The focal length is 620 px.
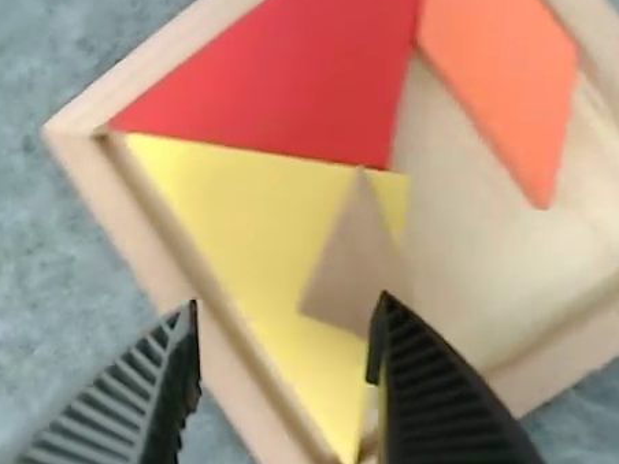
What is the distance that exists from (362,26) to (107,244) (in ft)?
0.280

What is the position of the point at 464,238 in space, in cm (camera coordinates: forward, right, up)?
(15.2, 3.7, -0.2)

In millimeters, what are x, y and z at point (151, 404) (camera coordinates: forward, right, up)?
(94, -24, -27)

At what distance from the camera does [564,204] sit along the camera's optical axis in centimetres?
15.0

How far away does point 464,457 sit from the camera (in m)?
0.086

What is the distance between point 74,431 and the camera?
8.8 cm

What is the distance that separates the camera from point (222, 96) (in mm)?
150

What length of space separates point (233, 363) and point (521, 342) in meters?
0.069

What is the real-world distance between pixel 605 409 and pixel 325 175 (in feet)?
0.283

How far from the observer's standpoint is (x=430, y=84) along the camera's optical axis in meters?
0.153

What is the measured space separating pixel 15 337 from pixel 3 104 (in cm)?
6.4

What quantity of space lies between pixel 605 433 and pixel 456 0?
0.107m

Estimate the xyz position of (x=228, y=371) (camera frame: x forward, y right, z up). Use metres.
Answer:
(0.155, -0.021, -0.035)

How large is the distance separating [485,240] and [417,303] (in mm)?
22

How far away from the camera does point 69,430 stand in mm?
88

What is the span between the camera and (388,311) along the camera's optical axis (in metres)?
0.124

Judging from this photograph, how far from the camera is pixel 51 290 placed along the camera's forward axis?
6.45 inches

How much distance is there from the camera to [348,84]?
14.7 centimetres
